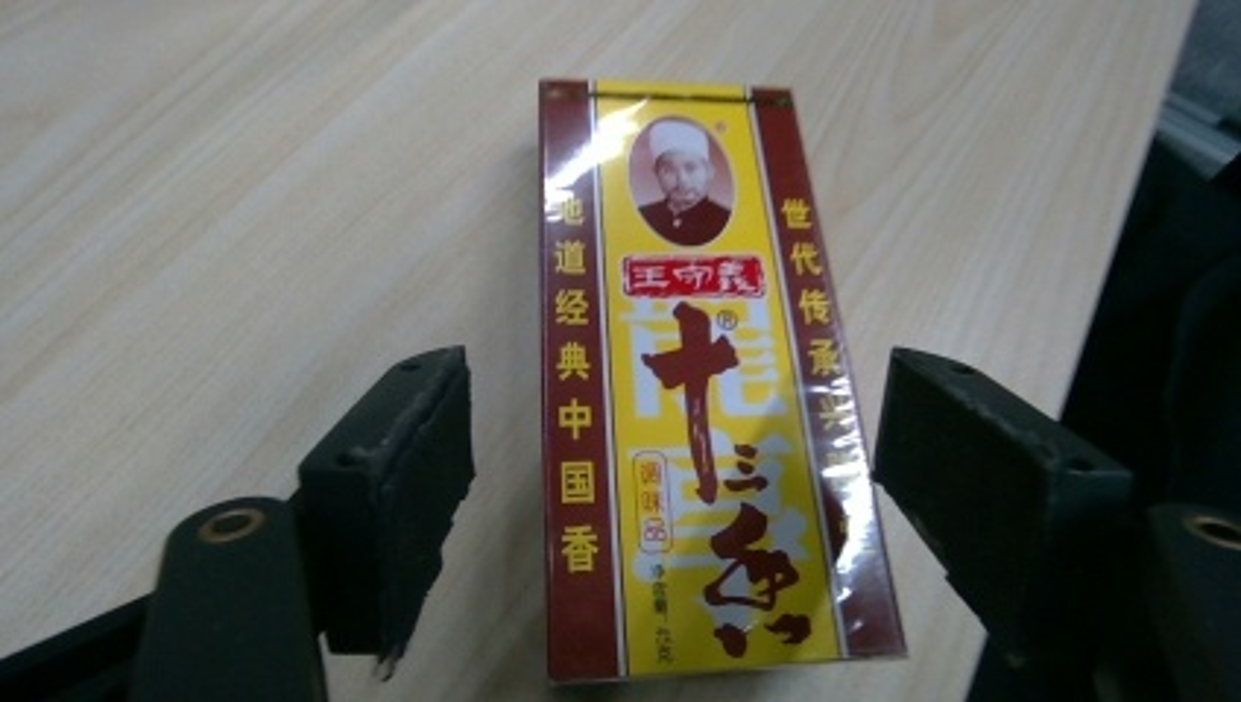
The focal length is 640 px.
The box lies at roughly 0.108 m from the camera.
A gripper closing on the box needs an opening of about 0.058 m.
